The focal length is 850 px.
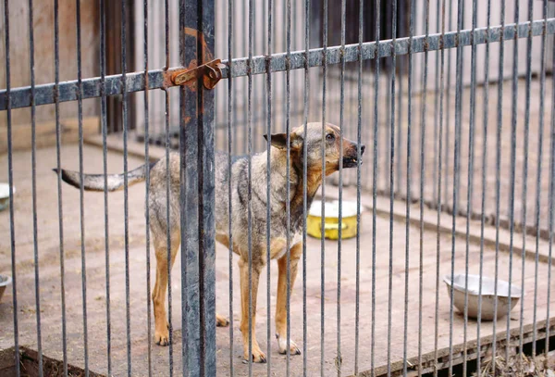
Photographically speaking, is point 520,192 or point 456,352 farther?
point 520,192

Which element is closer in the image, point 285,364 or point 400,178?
point 285,364

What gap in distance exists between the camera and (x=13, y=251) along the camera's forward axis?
3.58 m

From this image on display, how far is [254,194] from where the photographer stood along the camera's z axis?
18.4 ft

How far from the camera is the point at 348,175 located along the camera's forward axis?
408 inches

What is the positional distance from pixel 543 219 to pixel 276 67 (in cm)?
577

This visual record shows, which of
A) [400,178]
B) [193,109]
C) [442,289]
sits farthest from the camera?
[400,178]

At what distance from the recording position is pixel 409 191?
487 centimetres

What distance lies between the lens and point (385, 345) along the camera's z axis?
5777 millimetres

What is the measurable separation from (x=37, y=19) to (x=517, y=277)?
6994mm

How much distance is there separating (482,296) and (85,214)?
4.57m

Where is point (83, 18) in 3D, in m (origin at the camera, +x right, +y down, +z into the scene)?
(-2.62, -2.29, 11.44)

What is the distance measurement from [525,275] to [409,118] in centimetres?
331

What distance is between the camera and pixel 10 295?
6645 millimetres

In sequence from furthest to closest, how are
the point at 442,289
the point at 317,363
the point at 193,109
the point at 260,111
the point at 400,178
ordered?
the point at 260,111
the point at 400,178
the point at 442,289
the point at 317,363
the point at 193,109

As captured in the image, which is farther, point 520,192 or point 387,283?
point 520,192

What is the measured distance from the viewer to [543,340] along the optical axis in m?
6.35

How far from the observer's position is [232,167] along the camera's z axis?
5.78m

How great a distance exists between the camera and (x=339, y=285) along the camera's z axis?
4.52 meters

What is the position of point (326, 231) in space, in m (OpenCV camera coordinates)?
(0.49, 0.43, 8.45)

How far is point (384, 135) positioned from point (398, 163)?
3.32m

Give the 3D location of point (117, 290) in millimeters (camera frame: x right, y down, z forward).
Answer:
(-1294, 825, 6852)

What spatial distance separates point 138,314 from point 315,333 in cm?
136
